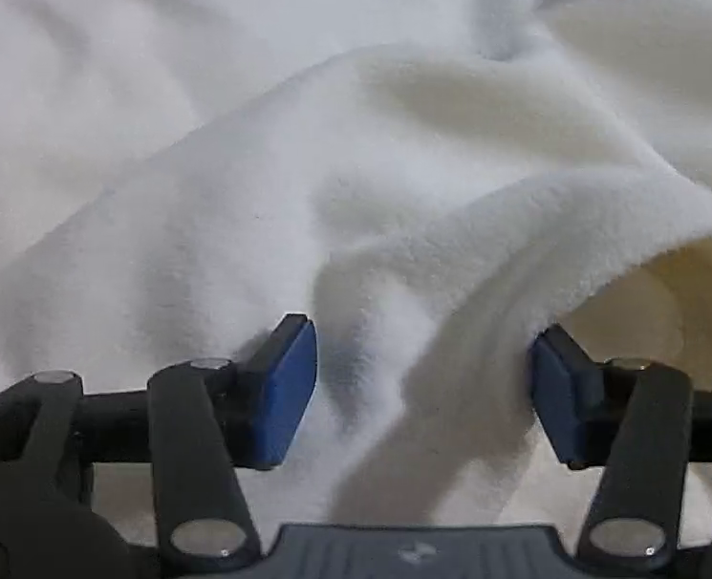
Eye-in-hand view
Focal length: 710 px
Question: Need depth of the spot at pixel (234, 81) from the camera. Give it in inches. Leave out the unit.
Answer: 8.9

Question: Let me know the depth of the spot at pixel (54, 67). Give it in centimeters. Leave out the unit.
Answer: 20.8

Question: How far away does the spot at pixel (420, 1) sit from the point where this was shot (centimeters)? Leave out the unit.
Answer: 27.1

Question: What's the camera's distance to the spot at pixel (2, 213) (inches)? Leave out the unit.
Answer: 7.1

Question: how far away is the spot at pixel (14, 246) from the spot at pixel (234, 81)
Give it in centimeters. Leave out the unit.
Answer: 9.2

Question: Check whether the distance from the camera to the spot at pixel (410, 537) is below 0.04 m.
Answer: No.

